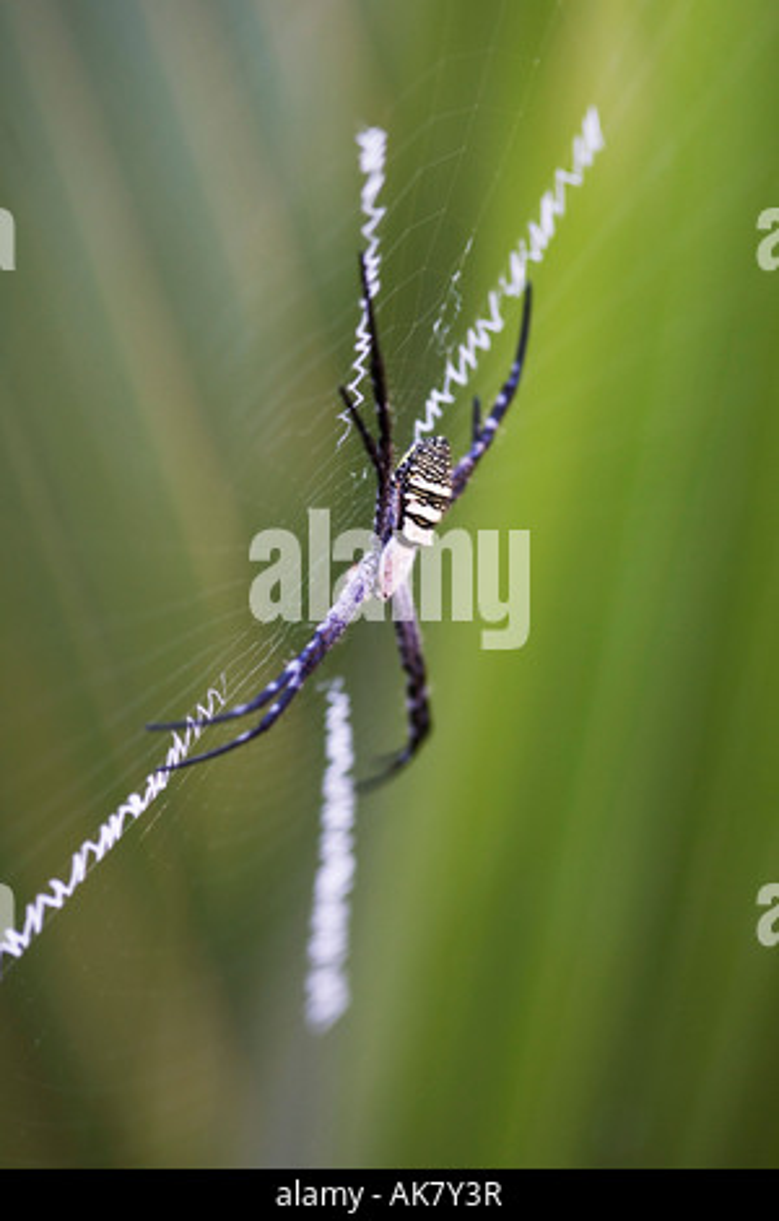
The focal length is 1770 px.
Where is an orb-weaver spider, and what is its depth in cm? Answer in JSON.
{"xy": [388, 554], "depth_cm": 17.1}
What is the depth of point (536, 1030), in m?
0.15
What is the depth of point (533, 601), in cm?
14.2
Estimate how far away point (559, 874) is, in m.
0.14
